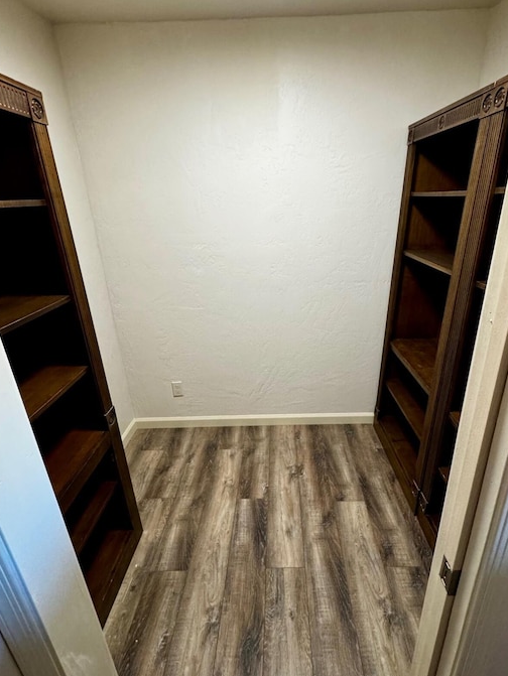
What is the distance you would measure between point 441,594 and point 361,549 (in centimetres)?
110

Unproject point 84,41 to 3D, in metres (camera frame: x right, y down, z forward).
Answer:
(-0.85, -1.50, 1.74)

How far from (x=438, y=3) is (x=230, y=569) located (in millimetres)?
2798

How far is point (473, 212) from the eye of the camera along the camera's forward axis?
1.18 metres

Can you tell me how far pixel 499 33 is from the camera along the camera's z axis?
1.50 metres

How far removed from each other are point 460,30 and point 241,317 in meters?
1.90

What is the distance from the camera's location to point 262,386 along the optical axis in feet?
7.99

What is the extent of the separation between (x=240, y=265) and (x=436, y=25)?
5.14 feet

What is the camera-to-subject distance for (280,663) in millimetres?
1240

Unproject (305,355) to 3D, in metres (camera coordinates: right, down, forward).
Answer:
(0.37, 0.11, 2.32)

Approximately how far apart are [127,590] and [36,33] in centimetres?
257

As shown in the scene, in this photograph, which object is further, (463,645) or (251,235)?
(251,235)

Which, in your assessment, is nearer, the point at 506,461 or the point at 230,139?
the point at 506,461

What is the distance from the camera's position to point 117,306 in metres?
2.27

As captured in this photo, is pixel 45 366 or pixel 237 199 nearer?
pixel 45 366

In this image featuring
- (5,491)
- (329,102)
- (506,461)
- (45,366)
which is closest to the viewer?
(506,461)

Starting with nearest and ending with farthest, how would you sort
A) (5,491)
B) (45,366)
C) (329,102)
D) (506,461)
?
(506,461) < (5,491) < (45,366) < (329,102)

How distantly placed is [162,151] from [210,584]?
2177 mm

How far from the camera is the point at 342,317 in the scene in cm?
220

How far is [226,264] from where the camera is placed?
83.6 inches

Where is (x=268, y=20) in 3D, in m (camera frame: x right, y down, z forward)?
(0.08, -1.58, 1.64)

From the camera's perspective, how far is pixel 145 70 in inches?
69.5

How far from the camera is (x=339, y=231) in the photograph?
2.00 m
